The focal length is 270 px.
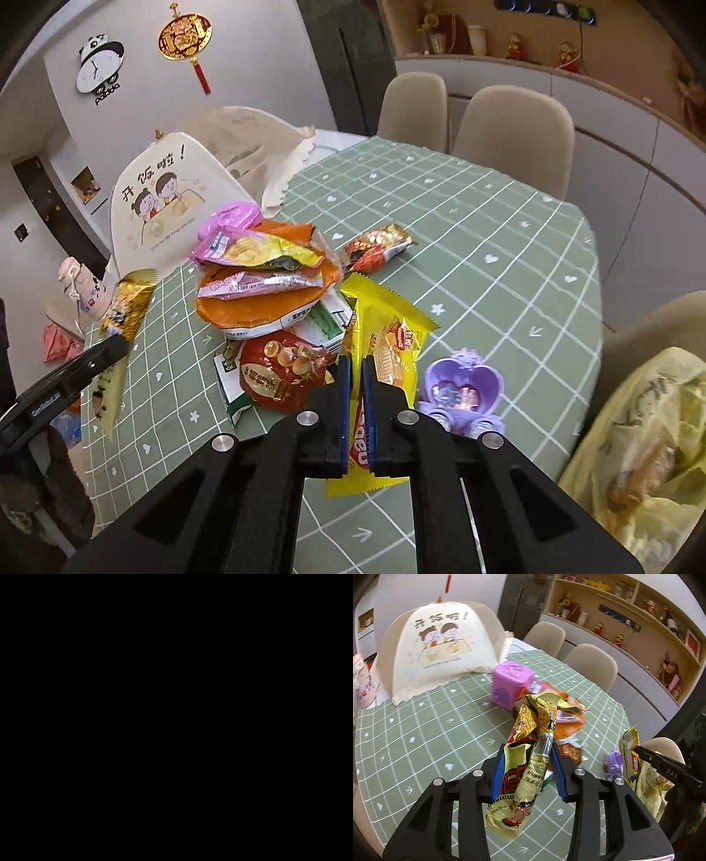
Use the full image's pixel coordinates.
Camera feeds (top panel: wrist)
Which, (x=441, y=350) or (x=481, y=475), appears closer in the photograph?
(x=481, y=475)

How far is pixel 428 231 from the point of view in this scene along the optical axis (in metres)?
0.350

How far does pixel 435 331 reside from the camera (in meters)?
0.260

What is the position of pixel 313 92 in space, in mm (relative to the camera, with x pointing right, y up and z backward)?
(-304, 1559, -1640)

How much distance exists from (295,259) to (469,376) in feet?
0.596

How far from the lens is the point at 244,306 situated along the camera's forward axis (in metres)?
0.235

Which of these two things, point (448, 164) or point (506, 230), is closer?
point (506, 230)

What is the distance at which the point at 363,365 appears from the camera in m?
0.113

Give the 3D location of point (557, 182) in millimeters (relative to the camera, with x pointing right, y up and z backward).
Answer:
(556, 312, -539)

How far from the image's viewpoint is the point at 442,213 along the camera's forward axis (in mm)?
369

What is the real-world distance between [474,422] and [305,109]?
7.274ft

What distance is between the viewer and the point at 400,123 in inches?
39.92

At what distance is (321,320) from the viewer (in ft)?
0.848

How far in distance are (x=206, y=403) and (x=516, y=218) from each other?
1.538 feet

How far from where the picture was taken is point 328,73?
1.467m

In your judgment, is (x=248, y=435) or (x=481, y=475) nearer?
(x=481, y=475)

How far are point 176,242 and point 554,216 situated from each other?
665 millimetres

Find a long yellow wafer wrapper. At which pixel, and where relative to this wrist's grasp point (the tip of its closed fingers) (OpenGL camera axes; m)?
(389,340), offset (0.018, 0.013, -0.016)
